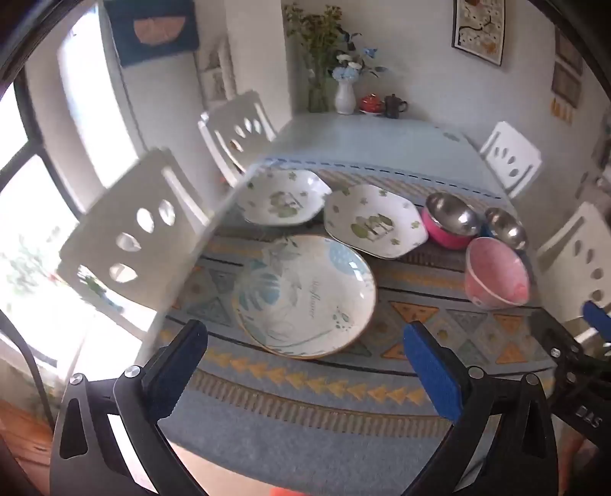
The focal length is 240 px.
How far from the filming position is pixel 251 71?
2.424 feet

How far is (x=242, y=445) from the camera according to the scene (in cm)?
21.3

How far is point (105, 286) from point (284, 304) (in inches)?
13.78

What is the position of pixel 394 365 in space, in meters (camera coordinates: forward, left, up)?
(0.273, -0.122, -0.148)

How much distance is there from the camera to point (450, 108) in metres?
0.783

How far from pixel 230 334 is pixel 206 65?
1.287 metres

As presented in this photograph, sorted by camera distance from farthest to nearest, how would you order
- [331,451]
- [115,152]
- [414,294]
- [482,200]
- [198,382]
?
[115,152] → [482,200] → [414,294] → [198,382] → [331,451]

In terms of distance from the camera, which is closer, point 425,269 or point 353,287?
point 353,287

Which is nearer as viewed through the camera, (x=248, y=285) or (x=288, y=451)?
(x=288, y=451)

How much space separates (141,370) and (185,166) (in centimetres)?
125.4

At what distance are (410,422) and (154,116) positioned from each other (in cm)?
129.1

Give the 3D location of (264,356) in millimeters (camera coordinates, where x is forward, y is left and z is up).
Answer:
(299, 53, -139)

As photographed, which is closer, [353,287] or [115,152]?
[353,287]

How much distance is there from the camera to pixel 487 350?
25.7cm

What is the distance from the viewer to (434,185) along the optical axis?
57.1 centimetres

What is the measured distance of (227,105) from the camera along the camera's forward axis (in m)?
0.630

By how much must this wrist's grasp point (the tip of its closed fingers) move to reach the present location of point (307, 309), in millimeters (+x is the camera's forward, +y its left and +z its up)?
(208, -6, -45)

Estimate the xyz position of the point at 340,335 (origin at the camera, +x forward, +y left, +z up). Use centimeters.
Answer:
(30.4, -5.1, -10.9)

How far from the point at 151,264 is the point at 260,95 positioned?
0.810 m

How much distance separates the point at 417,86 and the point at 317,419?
120.5cm

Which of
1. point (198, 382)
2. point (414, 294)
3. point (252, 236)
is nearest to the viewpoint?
point (198, 382)

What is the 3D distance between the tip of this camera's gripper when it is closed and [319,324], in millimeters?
200

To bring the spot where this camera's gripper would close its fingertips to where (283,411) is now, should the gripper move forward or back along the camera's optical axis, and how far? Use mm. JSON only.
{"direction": "forward", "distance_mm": 114}

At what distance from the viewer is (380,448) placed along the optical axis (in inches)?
7.80

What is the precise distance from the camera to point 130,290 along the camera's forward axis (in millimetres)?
381

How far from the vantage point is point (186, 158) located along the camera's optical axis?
1.057 metres

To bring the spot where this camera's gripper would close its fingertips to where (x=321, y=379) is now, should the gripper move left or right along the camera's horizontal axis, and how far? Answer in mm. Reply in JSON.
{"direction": "right", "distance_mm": 24}
